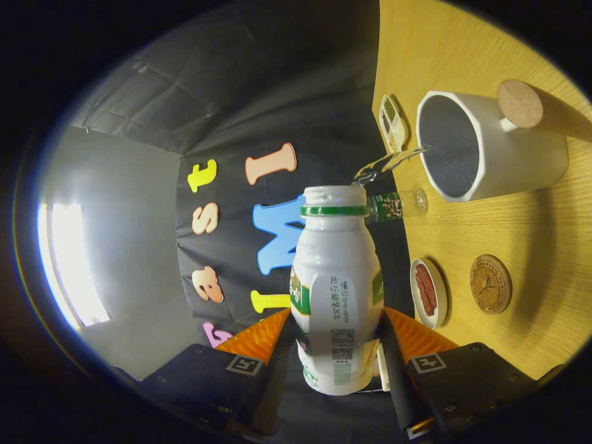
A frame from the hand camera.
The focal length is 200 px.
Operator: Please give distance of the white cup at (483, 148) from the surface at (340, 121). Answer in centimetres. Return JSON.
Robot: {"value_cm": 91.9}
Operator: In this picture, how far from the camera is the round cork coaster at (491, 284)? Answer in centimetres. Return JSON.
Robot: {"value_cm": 12.6}
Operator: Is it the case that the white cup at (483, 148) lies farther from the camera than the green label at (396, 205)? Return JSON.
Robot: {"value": false}
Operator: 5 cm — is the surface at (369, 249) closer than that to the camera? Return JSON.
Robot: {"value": false}
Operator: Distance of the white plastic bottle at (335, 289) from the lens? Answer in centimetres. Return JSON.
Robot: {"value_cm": 9.7}
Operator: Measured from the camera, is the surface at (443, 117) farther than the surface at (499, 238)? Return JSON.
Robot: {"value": false}
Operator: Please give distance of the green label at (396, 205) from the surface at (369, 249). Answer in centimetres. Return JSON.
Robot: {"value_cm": 29.3}
